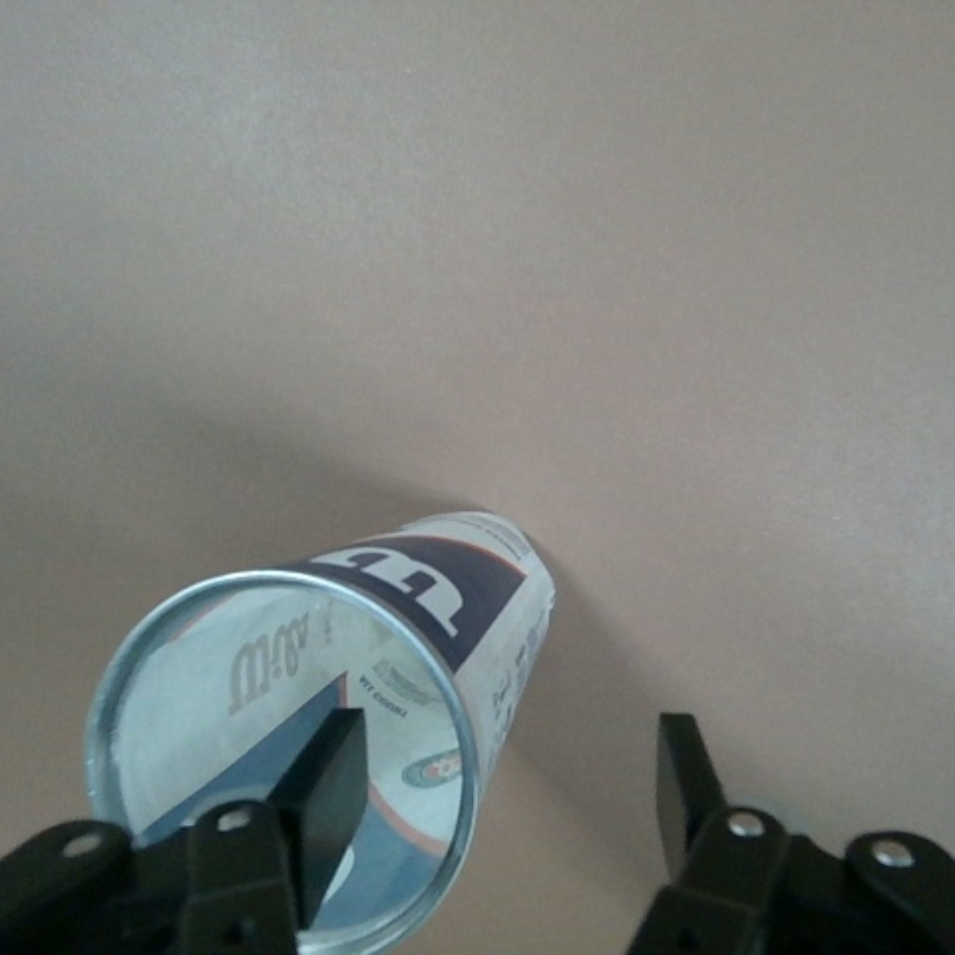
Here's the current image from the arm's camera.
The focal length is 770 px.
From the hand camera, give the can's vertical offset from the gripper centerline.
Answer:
up: 1.4 inches
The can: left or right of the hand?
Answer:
left
